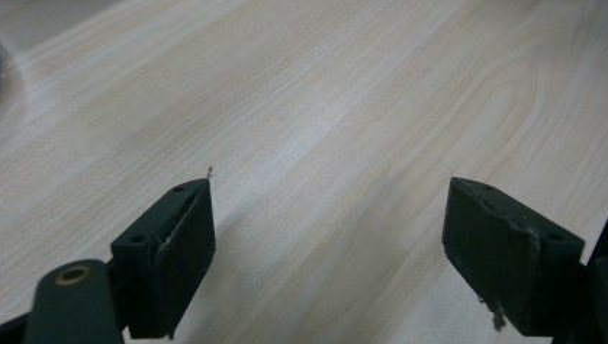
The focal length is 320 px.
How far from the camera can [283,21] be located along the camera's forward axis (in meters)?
0.157

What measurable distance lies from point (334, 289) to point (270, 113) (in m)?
0.075

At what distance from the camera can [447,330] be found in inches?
4.24

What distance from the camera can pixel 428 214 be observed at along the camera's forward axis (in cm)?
12.4

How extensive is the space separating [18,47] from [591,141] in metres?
0.262

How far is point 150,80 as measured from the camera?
137 millimetres

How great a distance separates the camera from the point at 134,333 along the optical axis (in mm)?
66

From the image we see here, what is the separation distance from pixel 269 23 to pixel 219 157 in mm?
76

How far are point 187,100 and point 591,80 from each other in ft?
0.658

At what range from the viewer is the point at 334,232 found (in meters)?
0.118

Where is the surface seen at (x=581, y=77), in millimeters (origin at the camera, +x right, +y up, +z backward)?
(144, 49, -162)

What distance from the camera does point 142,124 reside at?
12.8 cm

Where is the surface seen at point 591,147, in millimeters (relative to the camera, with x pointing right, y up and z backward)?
(133, 11, -144)

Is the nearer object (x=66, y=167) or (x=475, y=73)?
(x=66, y=167)

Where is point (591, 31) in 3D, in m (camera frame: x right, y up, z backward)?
(0.162, 0.079, -0.176)

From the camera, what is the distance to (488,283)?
74 mm

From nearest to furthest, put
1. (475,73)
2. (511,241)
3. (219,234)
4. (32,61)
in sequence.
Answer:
(511,241)
(219,234)
(32,61)
(475,73)

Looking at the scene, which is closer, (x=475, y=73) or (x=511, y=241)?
(x=511, y=241)

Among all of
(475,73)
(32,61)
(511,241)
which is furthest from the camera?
(475,73)

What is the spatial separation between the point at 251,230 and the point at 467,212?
7.1cm

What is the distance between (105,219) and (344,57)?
0.123m

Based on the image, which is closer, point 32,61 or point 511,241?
point 511,241

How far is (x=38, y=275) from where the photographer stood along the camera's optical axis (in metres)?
0.103
